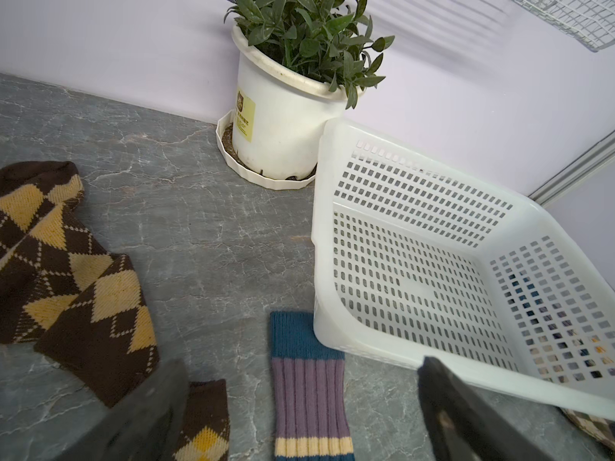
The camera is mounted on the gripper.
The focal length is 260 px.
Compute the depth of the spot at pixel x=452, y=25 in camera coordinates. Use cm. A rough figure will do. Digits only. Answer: 39
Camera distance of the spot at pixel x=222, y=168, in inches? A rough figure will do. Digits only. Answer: 14
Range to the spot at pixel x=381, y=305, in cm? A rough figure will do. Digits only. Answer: 30
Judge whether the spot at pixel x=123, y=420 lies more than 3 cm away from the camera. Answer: yes
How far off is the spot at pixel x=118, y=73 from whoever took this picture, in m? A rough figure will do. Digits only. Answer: 0.35
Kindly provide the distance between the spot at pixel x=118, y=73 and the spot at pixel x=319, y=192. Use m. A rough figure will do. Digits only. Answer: 0.35
